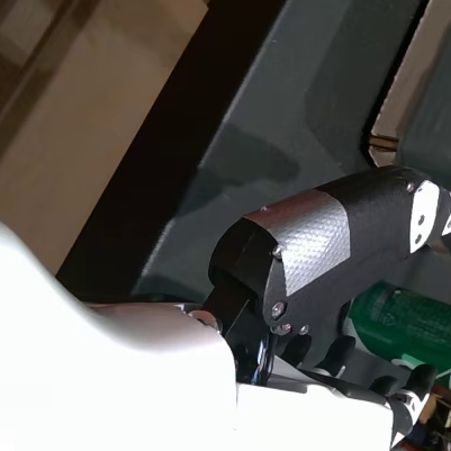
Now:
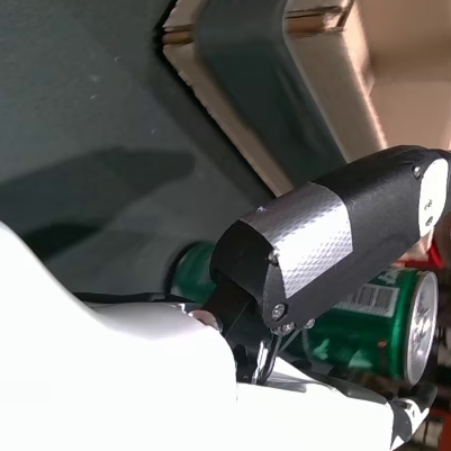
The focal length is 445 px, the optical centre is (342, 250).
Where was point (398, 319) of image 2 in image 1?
out of view
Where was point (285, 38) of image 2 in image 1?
out of view
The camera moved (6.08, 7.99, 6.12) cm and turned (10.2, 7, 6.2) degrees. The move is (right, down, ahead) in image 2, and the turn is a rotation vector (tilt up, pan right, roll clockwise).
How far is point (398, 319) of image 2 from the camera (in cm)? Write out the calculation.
Same point in image 1: out of view, so can't triangulate
Estimated depth ≈ 18.1 cm
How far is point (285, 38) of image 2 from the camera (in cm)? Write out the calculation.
Same point in image 1: out of view, so can't triangulate
Estimated depth ≈ 17.4 cm
